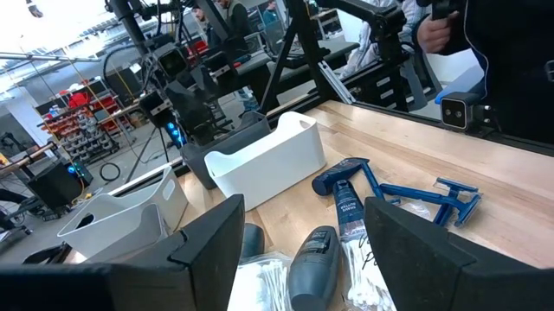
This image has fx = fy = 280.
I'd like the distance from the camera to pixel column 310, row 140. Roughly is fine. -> 44 centimetres.
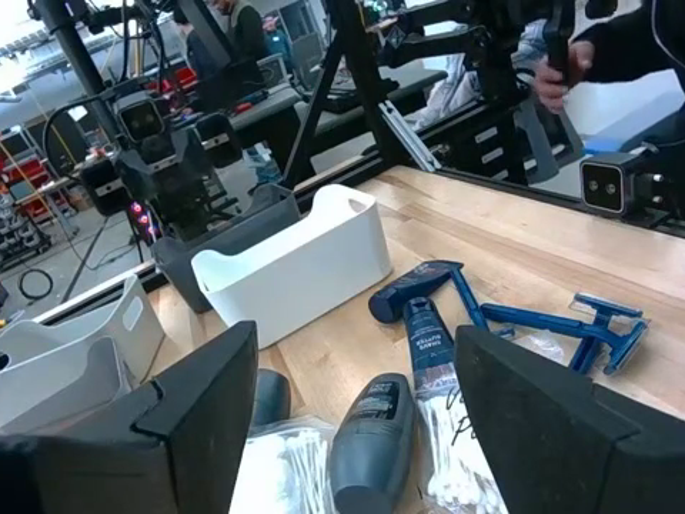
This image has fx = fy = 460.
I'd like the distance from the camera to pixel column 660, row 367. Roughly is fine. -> 28 centimetres.
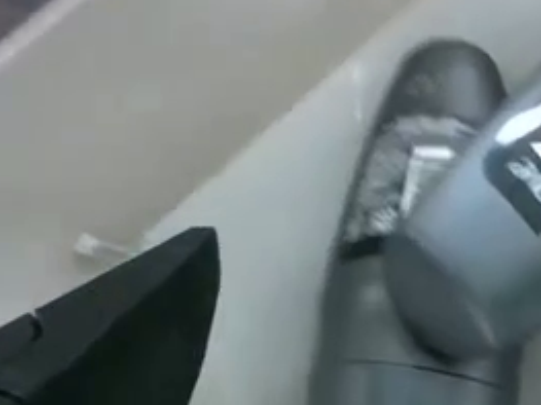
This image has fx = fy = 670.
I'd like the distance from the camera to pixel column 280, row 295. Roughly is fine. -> 18 centimetres.
